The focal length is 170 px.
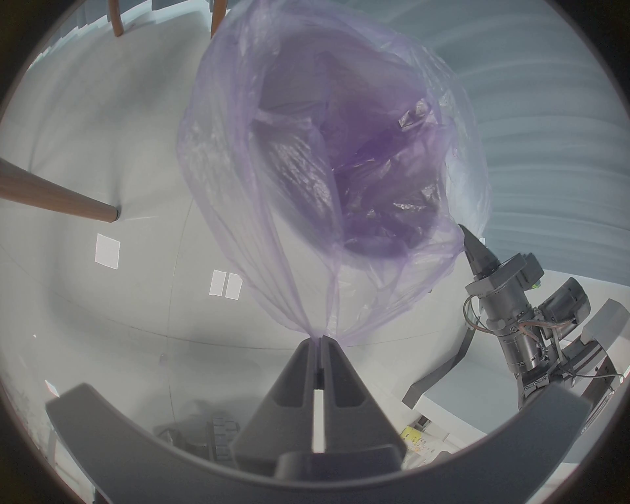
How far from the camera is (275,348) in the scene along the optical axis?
359 millimetres

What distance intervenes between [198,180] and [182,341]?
0.309 meters

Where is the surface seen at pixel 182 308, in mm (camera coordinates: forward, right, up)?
(260, -249, -105)

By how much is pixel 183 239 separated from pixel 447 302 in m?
1.170

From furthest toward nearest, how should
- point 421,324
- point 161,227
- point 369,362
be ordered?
point 421,324
point 369,362
point 161,227

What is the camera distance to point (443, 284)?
741 mm

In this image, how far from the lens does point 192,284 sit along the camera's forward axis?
0.875ft

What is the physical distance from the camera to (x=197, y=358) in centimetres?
27.6

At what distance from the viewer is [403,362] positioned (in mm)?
655

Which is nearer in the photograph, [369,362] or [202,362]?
[202,362]

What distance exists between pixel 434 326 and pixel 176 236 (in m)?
1.098

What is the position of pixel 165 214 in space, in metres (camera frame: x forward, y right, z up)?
(0.230, -0.259, 0.068)

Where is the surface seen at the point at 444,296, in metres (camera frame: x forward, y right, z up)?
(0.769, 0.694, -0.235)

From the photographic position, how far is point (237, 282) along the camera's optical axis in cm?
30.7

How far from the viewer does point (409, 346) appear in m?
0.653

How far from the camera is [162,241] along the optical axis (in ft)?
0.764

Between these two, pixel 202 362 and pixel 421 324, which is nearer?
pixel 202 362

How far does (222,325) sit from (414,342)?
0.795m

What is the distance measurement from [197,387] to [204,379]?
0.106 feet

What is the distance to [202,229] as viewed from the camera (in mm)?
266

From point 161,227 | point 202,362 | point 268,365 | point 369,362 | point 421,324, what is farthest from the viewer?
point 421,324

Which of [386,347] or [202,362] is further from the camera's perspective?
[386,347]

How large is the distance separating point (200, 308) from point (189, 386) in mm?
209
